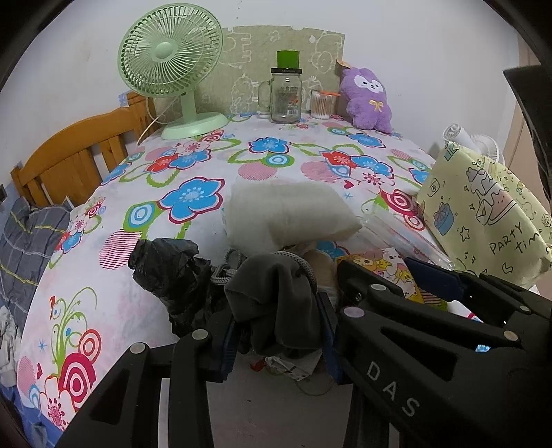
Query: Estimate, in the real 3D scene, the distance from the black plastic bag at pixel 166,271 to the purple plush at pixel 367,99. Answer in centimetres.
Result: 57.0 cm
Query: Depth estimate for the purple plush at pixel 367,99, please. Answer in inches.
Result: 16.5 in
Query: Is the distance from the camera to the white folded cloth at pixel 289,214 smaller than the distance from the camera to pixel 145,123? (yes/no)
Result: yes
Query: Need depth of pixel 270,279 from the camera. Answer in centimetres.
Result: 8.5 cm
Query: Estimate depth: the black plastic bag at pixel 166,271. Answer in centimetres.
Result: 10.3 cm
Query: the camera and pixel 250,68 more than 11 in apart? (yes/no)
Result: yes
